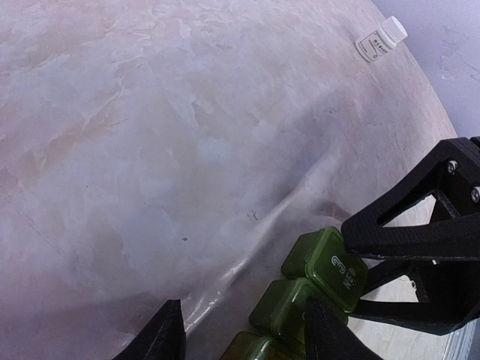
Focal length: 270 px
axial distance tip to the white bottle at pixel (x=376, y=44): 22.1 centimeters
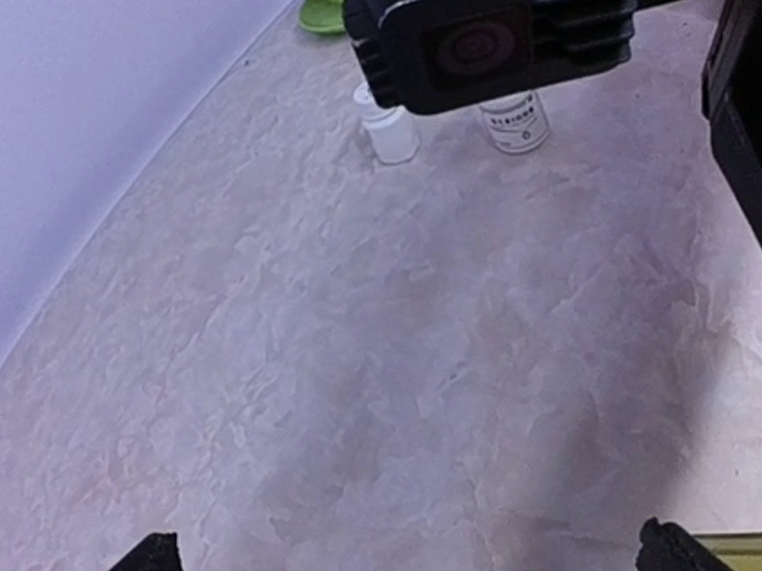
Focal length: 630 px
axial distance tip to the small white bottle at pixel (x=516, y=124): 27.0 centimeters
